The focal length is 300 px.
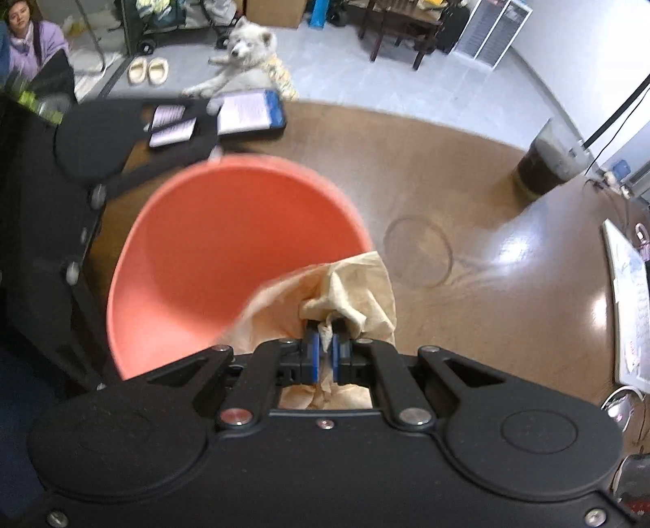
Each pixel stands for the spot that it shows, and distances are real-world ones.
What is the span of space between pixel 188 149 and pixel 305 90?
1622mm

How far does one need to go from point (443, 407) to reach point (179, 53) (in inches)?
86.86

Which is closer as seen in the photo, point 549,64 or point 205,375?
point 205,375

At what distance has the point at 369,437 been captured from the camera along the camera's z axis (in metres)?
0.05

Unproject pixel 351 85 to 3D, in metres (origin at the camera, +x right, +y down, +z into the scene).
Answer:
(0.143, -1.076, 1.594)

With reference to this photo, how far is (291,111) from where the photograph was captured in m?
0.33

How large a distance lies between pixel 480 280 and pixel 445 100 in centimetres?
192.8

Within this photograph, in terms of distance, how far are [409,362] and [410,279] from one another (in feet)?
0.62

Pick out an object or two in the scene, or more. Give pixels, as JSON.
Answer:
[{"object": "bowl", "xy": [219, 260]}, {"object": "white dog", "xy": [248, 61]}, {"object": "seated person", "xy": [29, 41]}, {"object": "cloth", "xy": [345, 293]}]

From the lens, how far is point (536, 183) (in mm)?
356

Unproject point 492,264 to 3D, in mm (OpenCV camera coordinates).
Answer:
(182, -1, 304)

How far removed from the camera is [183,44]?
1.49 m

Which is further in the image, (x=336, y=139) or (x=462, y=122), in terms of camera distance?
(x=462, y=122)

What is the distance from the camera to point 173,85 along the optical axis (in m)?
1.32

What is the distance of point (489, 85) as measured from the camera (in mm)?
2016

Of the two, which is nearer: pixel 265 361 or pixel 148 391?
pixel 148 391

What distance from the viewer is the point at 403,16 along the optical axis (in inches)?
61.25

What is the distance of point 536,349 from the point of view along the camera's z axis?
277mm
